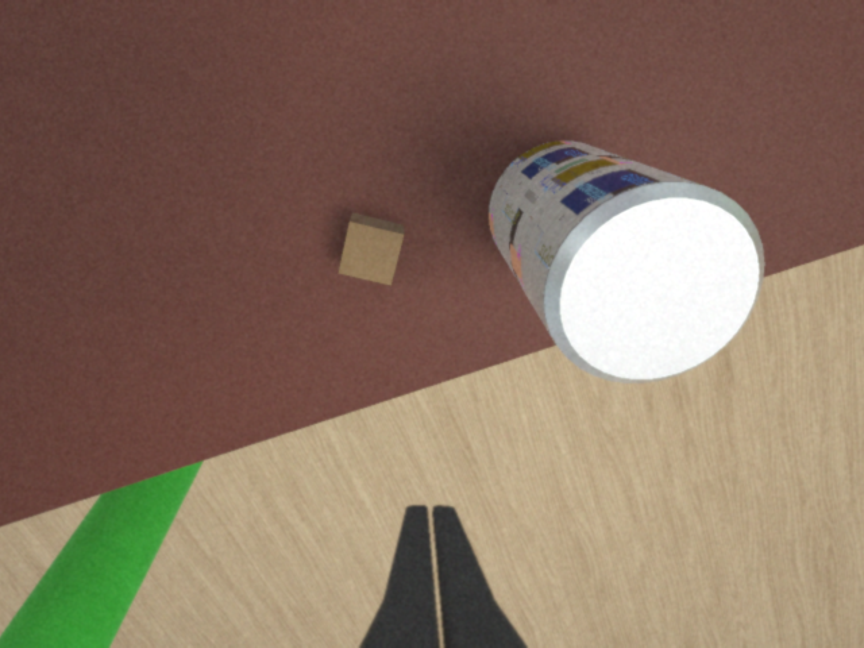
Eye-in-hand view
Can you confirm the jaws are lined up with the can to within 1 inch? Nope.
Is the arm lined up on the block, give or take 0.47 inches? Nope.
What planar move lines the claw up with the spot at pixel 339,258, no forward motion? In the wrist camera view, aligning the jaws with the spot at pixel 339,258 takes a move of 1.5 inches left and 0.4 inches up.
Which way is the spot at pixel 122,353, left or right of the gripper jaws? Aligning the TCP with the spot at pixel 122,353 requires a shift to the left.
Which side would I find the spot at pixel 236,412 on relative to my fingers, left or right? Horizontally, the spot at pixel 236,412 is offset from the gripper to the left.
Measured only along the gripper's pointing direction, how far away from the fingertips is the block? The along-axis distance from the fingertips to the block works out to 6.3 inches.
